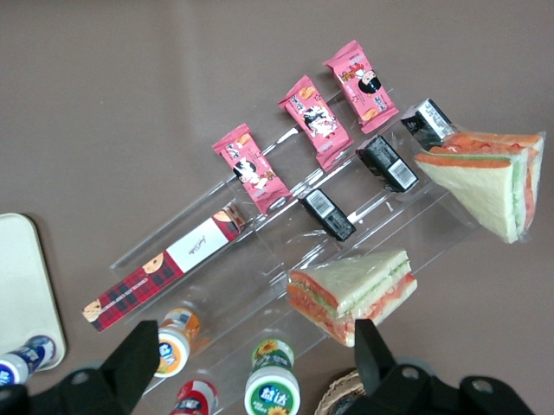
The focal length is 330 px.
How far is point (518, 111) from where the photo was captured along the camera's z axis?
530 millimetres

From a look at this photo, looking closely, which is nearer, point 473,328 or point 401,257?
point 401,257

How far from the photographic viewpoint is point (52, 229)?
0.545m

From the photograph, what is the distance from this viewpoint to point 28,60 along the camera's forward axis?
20.66 inches

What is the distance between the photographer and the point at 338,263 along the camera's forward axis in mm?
372

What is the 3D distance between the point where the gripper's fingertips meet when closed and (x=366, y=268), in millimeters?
217

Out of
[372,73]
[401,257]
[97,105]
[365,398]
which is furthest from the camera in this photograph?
[97,105]

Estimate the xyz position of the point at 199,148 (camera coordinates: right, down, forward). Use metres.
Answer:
(-0.130, -0.096, 0.535)

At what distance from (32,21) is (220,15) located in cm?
29.5

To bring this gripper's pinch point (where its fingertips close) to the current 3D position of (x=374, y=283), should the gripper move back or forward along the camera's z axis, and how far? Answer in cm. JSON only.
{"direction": "forward", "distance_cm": 17.4}

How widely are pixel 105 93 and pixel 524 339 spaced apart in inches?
31.58

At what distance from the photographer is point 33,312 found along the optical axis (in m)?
0.552

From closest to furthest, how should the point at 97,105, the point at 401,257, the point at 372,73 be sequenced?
1. the point at 401,257
2. the point at 372,73
3. the point at 97,105

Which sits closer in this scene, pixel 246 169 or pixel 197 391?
pixel 197 391

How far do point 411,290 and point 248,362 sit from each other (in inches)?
12.44

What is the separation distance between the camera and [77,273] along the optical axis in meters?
0.550

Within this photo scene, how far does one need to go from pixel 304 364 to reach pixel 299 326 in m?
0.070

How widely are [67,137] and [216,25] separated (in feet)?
0.982

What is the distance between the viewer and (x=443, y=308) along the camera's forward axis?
1.817 feet

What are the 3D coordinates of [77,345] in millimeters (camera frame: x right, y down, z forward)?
(-344, 233, 559)

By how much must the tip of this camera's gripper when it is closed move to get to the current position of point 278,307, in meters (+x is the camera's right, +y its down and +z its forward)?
(0.006, 0.111, 0.395)

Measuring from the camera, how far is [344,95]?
1.705ft

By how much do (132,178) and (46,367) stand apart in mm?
348

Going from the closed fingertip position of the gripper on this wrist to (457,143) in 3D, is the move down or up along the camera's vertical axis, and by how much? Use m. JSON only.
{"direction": "up", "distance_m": 0.122}

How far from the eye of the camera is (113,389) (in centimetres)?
10.3

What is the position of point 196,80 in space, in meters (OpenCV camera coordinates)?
(-0.134, -0.202, 0.527)

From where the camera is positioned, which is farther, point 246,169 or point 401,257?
point 246,169
